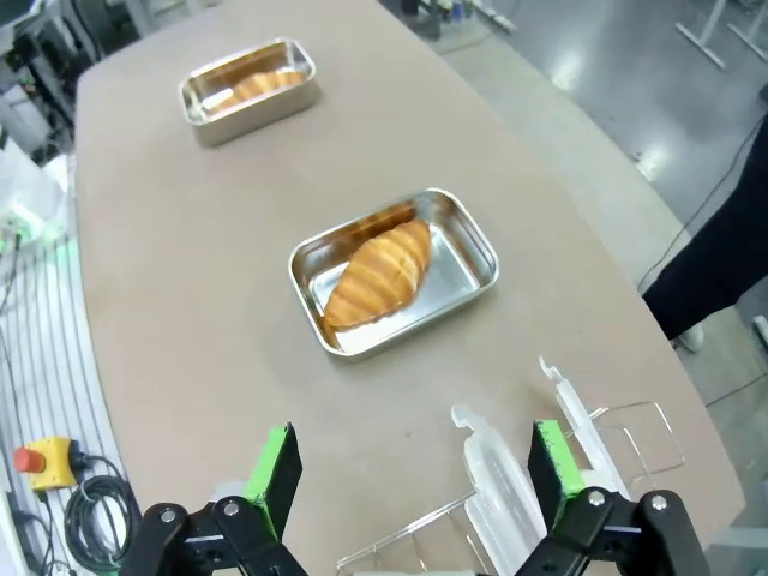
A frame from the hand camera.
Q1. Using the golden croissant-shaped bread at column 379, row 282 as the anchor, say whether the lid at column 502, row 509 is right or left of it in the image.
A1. right

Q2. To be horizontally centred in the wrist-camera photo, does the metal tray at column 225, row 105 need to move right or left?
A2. right

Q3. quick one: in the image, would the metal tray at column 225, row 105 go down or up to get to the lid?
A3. down

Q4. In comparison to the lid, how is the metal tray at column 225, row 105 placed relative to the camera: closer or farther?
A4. farther

